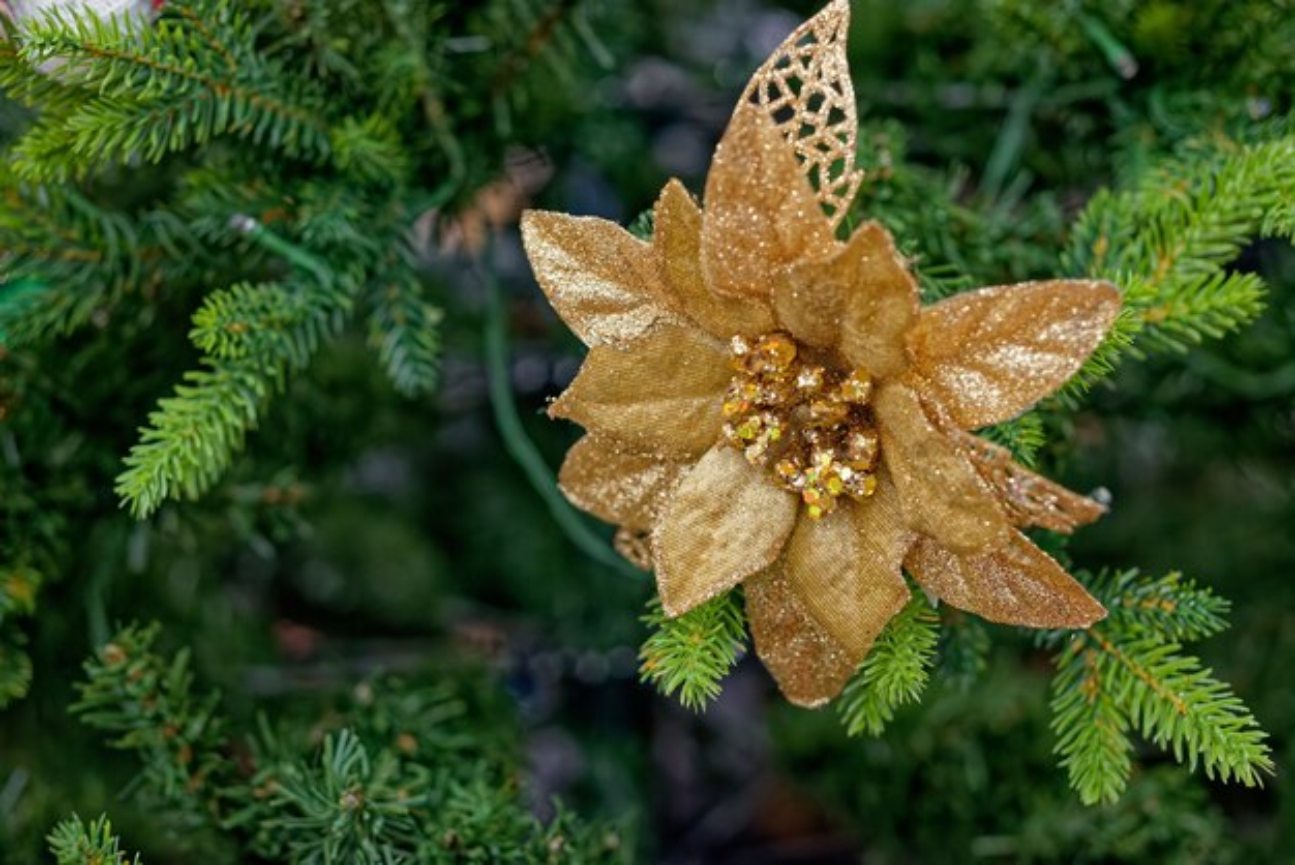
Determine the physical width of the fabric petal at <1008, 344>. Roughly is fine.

0.03 metres

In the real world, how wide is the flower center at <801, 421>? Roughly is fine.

0.04 metres

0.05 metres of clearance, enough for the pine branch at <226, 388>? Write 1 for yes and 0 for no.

1

